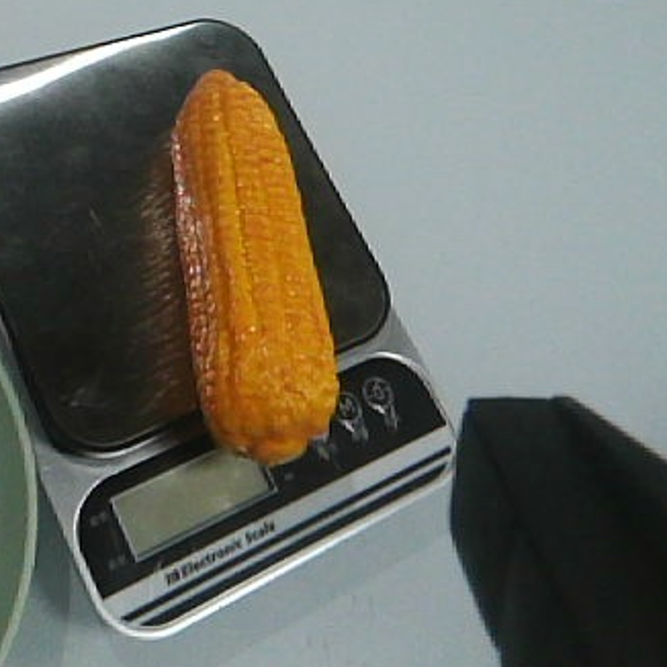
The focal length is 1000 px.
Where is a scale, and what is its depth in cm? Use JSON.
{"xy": [50, 197], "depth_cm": 33.6}
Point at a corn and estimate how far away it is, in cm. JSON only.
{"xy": [258, 324], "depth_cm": 30.0}
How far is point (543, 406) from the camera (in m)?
0.104
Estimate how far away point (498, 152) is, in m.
0.457
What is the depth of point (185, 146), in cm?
33.2
